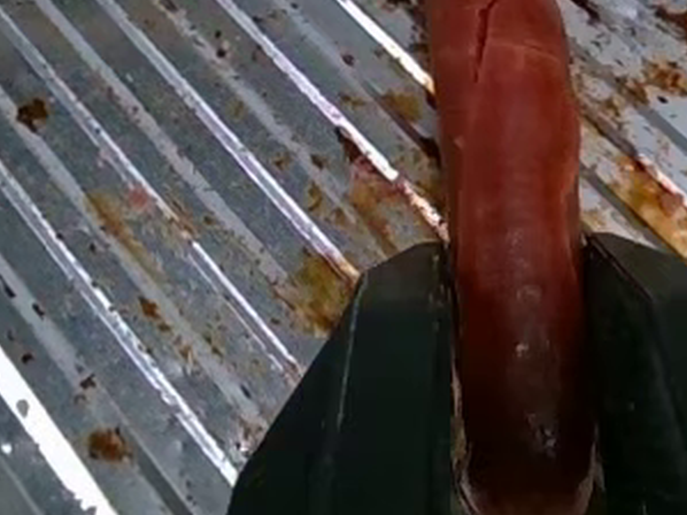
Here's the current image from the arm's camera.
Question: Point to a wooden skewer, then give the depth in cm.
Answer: Not in the image

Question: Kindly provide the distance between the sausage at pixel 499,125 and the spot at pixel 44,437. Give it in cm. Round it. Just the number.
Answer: 7

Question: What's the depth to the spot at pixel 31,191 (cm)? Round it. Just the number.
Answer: 14

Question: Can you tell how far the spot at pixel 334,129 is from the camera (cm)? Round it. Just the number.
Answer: 13

